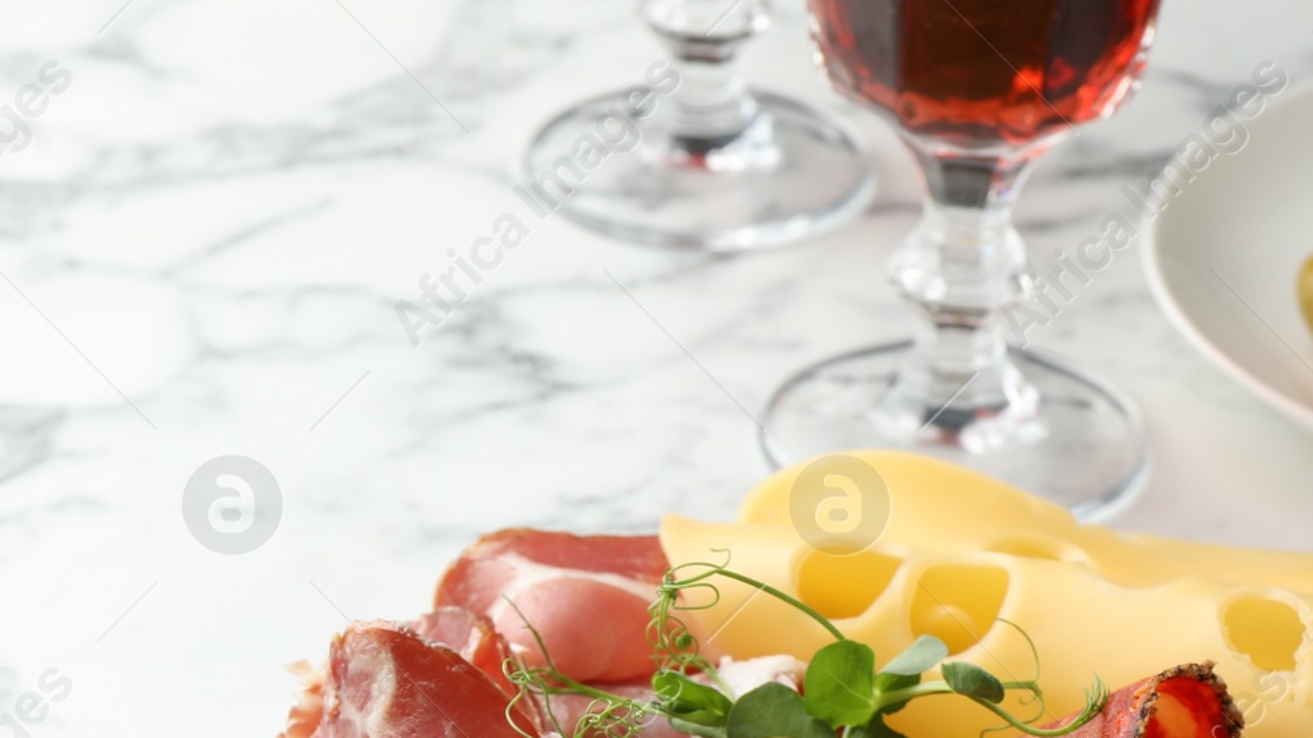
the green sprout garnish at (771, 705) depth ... 694 mm
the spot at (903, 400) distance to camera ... 921 mm
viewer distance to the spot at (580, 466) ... 916 mm
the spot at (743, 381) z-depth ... 952 mm
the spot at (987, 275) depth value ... 888 mm
